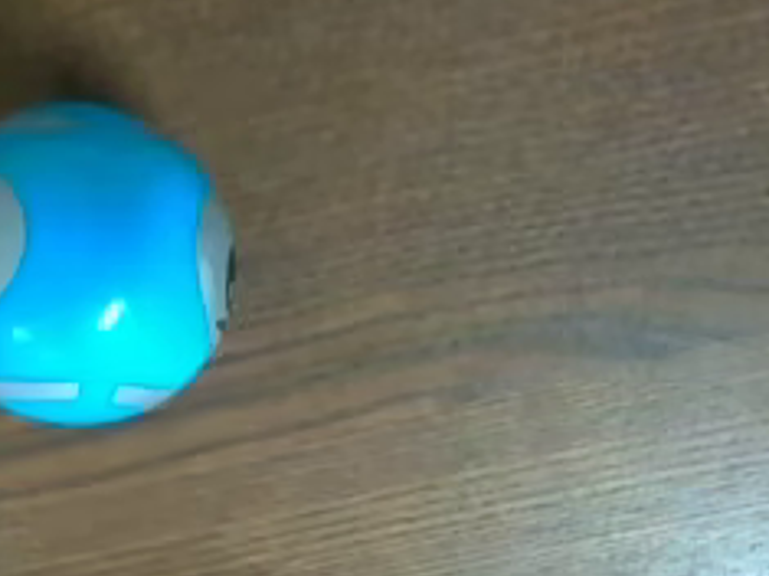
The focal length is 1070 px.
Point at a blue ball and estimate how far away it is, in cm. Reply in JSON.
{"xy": [70, 224], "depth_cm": 17.7}
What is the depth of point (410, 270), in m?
0.235
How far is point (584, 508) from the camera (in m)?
0.248
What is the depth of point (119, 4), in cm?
22.2
